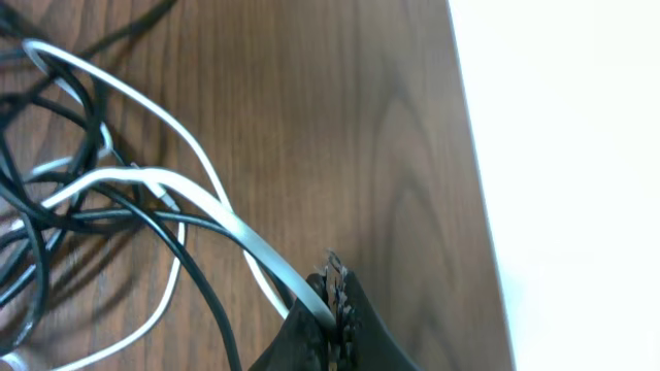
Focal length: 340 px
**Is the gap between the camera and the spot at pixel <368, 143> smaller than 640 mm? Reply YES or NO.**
YES

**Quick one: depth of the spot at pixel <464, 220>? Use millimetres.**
approx. 321 mm

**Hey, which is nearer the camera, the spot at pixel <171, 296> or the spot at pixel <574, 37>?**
the spot at pixel <171, 296>

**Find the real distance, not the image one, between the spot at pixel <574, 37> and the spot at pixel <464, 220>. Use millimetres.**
approx. 176 mm

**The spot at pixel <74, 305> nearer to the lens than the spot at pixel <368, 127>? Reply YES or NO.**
YES

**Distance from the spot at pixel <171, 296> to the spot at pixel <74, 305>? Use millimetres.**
approx. 45 mm

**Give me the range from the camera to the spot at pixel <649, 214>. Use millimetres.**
approx. 232 mm

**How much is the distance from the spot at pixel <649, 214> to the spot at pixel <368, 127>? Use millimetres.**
approx. 209 mm

